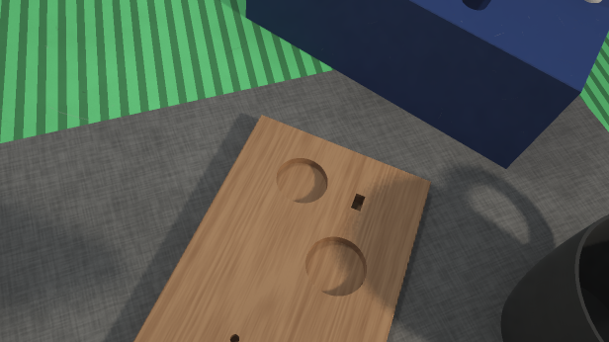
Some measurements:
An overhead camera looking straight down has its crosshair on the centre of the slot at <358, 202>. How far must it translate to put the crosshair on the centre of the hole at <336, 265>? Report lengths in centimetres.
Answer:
about 3.8 centimeters
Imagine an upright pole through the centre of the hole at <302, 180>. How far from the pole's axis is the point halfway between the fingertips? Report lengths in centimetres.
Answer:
about 11.5 centimeters
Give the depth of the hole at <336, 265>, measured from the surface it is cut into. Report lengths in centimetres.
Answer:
about 0.6 centimeters
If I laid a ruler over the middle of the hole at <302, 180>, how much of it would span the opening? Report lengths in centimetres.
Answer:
about 2.8 centimeters
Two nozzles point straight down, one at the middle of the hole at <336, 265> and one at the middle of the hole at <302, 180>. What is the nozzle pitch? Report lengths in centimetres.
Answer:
about 5.0 centimeters
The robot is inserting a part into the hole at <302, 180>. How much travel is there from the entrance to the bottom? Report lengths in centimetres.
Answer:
about 0.5 centimeters
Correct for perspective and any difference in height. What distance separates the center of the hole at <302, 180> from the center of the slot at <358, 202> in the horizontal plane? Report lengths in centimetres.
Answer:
about 3.2 centimeters
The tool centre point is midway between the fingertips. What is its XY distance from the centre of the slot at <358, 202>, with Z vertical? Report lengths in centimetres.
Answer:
about 11.3 centimeters
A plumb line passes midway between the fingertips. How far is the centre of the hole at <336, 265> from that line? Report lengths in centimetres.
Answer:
about 7.5 centimeters
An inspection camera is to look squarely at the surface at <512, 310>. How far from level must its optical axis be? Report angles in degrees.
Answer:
about 9°
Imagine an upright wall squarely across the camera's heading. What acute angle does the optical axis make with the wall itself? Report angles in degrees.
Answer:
about 33°
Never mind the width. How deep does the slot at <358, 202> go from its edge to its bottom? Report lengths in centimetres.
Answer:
about 0.9 centimeters
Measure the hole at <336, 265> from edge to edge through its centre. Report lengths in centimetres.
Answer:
about 3.1 centimeters
